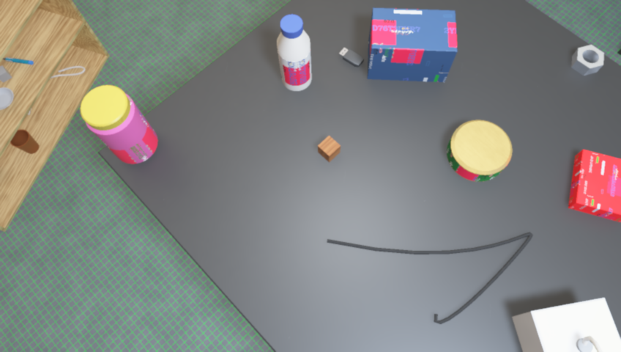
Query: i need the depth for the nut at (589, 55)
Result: From where the picture was taken, the nut at (589, 55) is about 76.8 centimetres away.
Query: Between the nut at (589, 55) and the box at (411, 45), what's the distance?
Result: Taking depth into account, the nut at (589, 55) and the box at (411, 45) are 30.2 centimetres apart.
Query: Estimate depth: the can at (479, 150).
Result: From the viewpoint of this photo, the can at (479, 150) is 68.5 centimetres away.
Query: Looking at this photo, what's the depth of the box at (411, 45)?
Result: From where the picture was taken, the box at (411, 45) is about 69.8 centimetres away.
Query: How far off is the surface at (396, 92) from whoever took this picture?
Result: The depth at the surface at (396, 92) is 76.3 centimetres.
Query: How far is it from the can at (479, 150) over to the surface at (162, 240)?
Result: distance from the can at (479, 150) to the surface at (162, 240) is roughly 120.7 centimetres
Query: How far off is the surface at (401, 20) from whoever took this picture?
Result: In camera coordinates, the surface at (401, 20) has a depth of 71.4 centimetres.
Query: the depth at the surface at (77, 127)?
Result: Measured from the camera, the surface at (77, 127) is 178.4 centimetres away.
